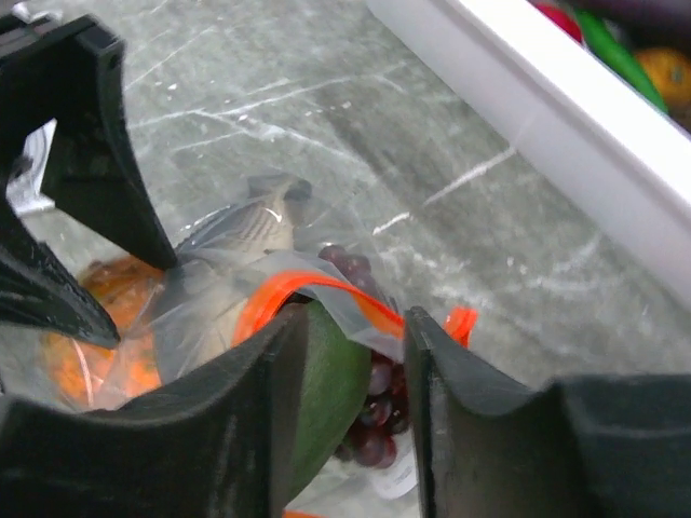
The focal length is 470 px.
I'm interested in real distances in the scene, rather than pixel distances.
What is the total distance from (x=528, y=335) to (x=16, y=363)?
370mm

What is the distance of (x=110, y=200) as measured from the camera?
0.245 m

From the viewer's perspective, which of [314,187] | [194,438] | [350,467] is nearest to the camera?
[194,438]

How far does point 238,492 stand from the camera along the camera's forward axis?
0.282ft

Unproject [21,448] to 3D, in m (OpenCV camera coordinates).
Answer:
(-0.027, 0.016, 0.041)

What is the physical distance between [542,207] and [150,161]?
0.992 feet

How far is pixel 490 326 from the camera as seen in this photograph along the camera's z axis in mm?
321

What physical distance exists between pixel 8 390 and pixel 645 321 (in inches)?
17.91

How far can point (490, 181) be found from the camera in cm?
34.1

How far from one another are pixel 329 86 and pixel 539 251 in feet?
0.673

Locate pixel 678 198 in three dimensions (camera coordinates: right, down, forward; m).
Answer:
(0.138, -0.025, 0.185)

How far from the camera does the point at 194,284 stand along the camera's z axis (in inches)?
9.27

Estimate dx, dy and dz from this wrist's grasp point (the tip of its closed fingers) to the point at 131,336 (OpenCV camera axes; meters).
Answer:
(-0.105, 0.019, 0.080)

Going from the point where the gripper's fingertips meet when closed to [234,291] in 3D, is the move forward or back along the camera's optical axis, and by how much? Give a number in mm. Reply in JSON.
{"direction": "forward", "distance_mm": 77}

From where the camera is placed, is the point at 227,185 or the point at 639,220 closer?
the point at 639,220

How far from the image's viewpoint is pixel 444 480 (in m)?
0.090

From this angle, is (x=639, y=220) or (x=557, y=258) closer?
(x=639, y=220)

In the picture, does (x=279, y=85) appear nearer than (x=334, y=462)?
No

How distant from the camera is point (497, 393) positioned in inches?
2.93

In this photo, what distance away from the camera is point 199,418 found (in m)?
0.070

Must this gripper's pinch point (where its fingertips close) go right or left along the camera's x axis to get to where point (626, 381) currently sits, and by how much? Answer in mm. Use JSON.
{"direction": "right", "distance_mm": 18}

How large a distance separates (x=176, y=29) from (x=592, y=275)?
384mm

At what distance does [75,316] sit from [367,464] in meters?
0.165

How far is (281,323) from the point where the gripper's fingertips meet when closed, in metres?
0.026

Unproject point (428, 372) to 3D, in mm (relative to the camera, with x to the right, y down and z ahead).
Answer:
(19, 26, 106)

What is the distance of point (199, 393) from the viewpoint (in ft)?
0.280

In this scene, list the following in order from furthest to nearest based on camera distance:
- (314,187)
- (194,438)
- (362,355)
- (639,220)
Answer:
(314,187) → (639,220) → (362,355) → (194,438)
